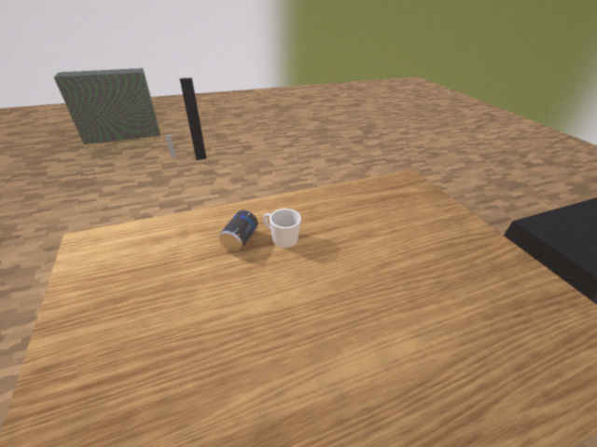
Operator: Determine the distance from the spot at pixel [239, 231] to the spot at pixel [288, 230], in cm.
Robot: 13.4
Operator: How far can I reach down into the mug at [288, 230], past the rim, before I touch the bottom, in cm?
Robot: 7.5
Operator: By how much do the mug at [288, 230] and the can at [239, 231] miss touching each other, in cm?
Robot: 1.7
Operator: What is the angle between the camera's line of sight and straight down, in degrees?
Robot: 51
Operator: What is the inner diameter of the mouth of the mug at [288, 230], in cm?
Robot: 7.9
